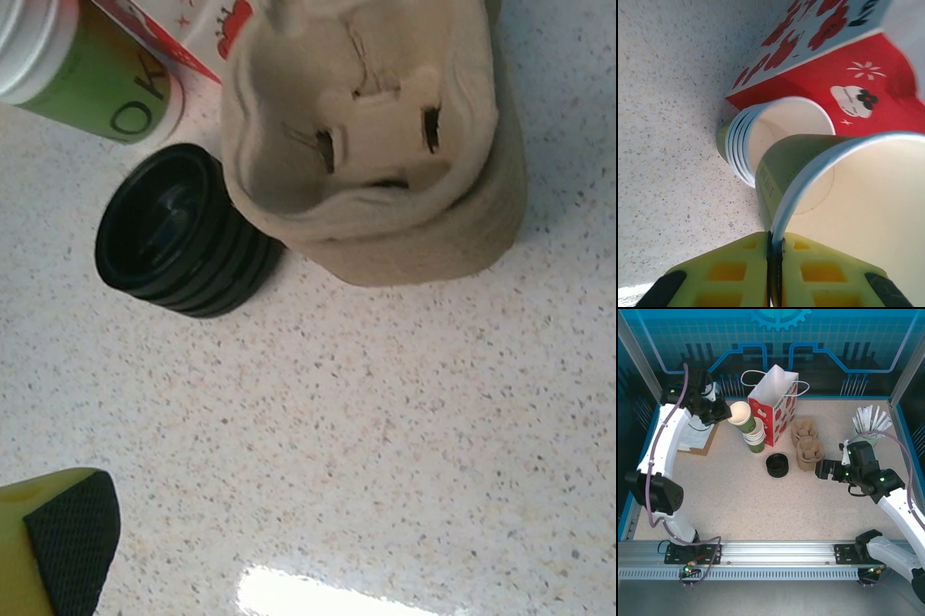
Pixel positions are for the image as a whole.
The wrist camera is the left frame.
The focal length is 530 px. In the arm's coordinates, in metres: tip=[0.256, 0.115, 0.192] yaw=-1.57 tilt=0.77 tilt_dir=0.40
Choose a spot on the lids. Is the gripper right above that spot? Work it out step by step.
Lids: pixel (180, 252)
Going straight down, the gripper lands at: (505, 448)
Error right in the picture ≈ -0.142 m
Error up in the picture ≈ 0.096 m
Picture right, in the arm's axes = (cos(yaw), sin(yaw)) = (cos(-1.57), sin(-1.57)) = (0.001, -1.000)
Picture up, in the arm's axes = (-sin(yaw), cos(yaw)) = (1.000, 0.001)
Move = error right × picture right + error up × picture up = -0.142 × (0.001, -1.000) + 0.096 × (1.000, 0.001) = (0.096, 0.142) m
Goal = tip + move = (0.256, 0.115) + (0.096, 0.142) = (0.352, 0.257) m
Length of the move = √(0.096² + 0.142²) = 0.171 m
Lined up (within 0.02 m)? 0.171 ≥ 0.02, so no
